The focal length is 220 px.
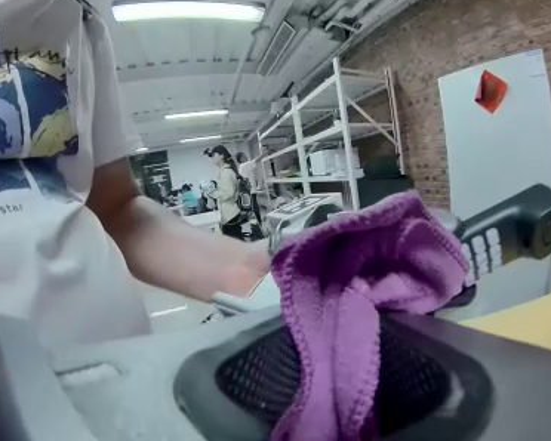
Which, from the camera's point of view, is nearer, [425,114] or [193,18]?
[425,114]

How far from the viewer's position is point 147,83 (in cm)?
302.7

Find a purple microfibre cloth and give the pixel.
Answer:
(342,315)

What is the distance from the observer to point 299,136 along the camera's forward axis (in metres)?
2.358

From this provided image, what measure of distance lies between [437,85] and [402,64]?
0.442m

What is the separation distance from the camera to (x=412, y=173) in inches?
66.69

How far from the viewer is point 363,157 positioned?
88.55 inches

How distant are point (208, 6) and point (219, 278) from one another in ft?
6.539

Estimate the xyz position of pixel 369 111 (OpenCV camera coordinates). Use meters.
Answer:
(0.928, -1.129, 2.000)

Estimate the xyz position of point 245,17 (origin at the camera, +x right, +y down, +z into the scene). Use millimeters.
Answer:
(-343, -1614, 1449)

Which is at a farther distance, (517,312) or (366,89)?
(366,89)

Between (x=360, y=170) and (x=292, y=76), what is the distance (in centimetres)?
213.5

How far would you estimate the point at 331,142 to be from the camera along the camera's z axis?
99.94 inches

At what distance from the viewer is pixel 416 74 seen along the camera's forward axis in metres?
1.363

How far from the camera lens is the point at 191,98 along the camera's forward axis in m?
3.948

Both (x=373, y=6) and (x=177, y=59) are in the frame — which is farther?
(x=177, y=59)

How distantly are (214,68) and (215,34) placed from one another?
681mm

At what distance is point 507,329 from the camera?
0.961 feet
